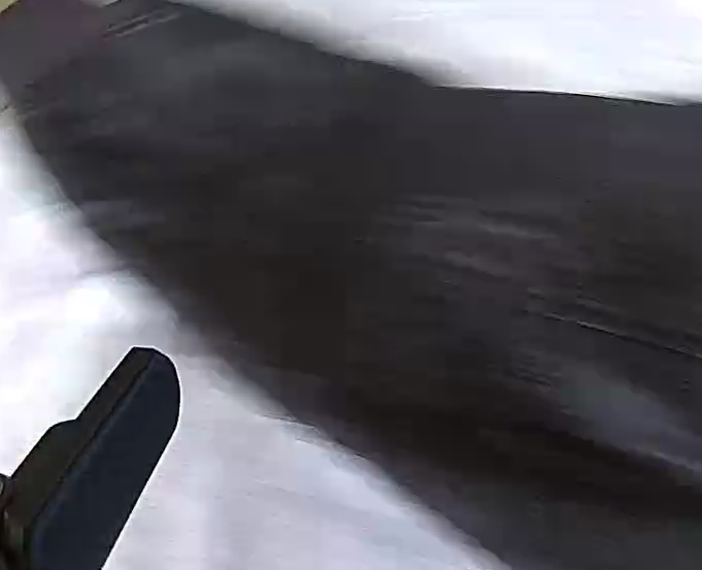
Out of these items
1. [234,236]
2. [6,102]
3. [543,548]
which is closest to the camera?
[543,548]

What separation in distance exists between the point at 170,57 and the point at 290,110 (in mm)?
68

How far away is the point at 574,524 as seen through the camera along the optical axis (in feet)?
0.514

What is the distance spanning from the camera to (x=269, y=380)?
19.2cm

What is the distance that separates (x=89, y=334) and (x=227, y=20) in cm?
16.1

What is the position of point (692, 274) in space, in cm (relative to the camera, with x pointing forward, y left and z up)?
(17.4, -10.3, 0.0)

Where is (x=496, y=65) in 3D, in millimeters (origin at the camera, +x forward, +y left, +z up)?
(309, -75, 113)

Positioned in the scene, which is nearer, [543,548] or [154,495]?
[543,548]

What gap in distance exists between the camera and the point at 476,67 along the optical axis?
1.008 ft

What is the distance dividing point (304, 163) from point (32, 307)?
0.423 ft

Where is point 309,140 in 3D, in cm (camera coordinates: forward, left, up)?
(25.3, 1.7, 5.8)

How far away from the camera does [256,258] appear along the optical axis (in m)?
0.222

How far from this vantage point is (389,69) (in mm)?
274

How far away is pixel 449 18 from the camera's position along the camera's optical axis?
0.332 metres

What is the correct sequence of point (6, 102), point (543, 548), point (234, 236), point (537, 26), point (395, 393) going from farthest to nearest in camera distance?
point (537, 26), point (6, 102), point (234, 236), point (395, 393), point (543, 548)

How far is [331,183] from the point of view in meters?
0.240

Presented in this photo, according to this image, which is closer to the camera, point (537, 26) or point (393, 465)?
point (393, 465)

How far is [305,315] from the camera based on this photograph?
0.205 m

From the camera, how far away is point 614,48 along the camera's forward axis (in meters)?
0.321

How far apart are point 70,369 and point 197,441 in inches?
2.29

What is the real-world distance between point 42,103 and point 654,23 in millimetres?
361
